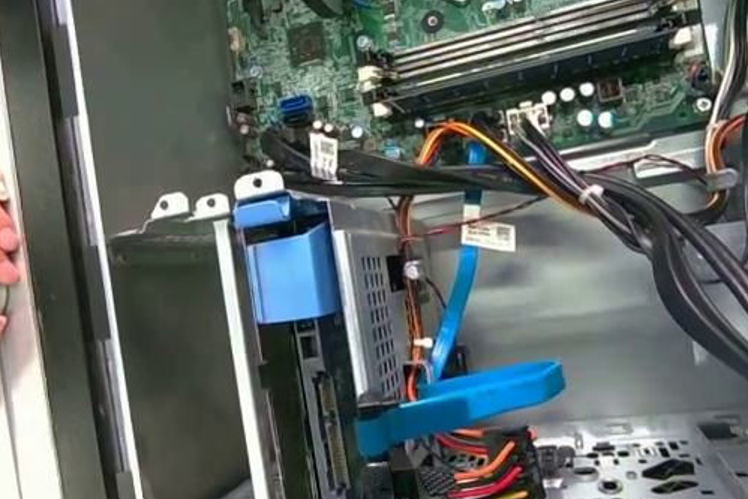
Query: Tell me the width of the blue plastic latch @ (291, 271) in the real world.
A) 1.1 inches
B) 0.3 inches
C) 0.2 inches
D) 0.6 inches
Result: A
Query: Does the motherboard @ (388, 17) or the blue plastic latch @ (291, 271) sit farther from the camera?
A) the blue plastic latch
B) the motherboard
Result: B
